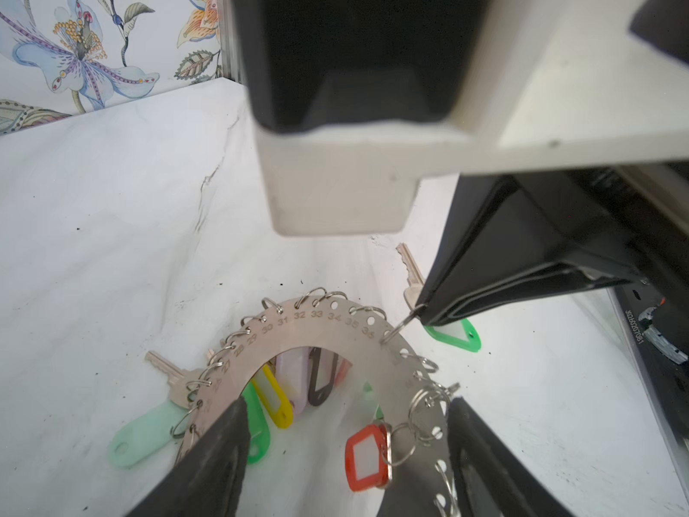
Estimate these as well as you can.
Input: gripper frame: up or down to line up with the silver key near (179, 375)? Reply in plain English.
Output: In the end effector's frame, pointing straight at the silver key near (179, 375) requires the gripper to move down.
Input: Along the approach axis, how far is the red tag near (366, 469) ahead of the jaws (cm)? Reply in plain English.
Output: The approach-axis offset between the TCP and the red tag near (366, 469) is 1.6 centimeters.
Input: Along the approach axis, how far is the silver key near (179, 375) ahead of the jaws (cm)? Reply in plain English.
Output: The approach-axis offset between the TCP and the silver key near (179, 375) is 7.8 centimeters.
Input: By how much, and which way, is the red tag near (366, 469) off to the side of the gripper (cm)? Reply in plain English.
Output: Seen from the wrist camera, the red tag near (366, 469) is offset from the fingertips by 0.9 centimeters to the right.
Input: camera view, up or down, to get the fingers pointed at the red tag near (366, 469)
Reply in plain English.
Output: The gripper, to aim squarely at the red tag near (366, 469), must move in the image down.
